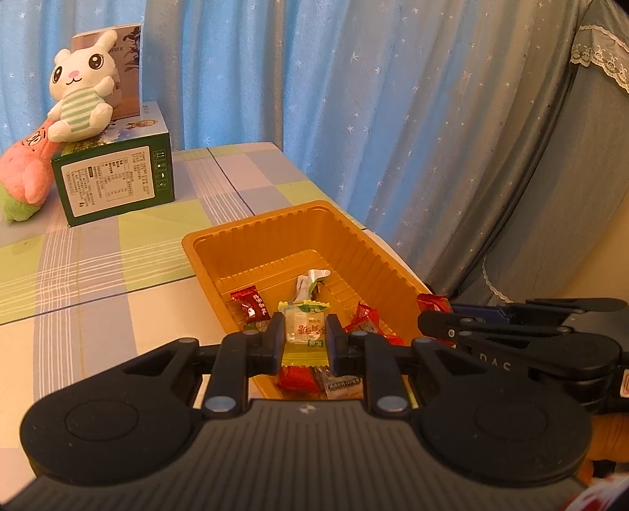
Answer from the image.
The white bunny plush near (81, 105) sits 12.0 in from the camera.
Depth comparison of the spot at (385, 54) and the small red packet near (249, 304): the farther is the spot at (385, 54).
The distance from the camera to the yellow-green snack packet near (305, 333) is 5.6 in.
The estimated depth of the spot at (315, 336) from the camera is 5.5 in.
